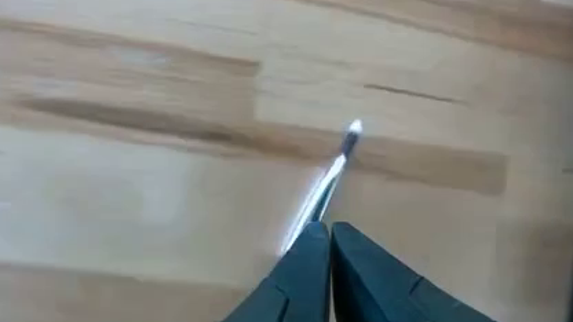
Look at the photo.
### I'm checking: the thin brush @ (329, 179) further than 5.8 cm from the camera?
Yes.

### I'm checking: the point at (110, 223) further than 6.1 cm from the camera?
Yes.

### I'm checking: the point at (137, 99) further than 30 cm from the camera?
No.

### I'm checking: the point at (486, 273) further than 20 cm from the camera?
No.

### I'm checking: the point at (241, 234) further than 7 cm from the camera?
Yes.

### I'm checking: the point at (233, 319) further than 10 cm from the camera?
No.

